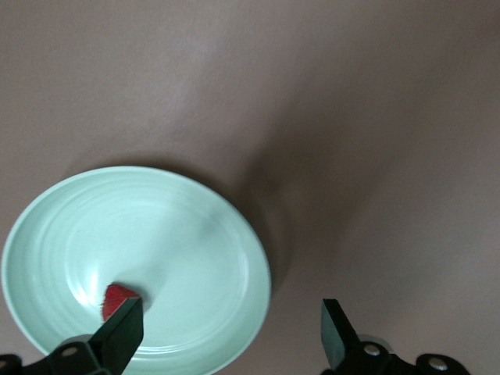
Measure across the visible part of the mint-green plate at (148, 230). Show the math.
True span ≈ 19.3 cm
Opposite edges: (8, 237), (268, 303)
Apparent span = √((268 - 8)² + (303 - 237)²) = 268 px
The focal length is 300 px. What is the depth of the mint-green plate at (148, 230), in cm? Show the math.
Depth = focal length × true span / apparent span = 300 × 19.3 / 268 = 21.6 cm
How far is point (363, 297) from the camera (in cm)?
27.2
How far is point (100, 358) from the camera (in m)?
0.11
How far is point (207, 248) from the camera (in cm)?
24.4
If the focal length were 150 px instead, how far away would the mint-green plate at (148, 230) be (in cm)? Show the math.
Depth = focal length × true span / apparent span = 150 × 19.3 / 268 = 10.8 cm
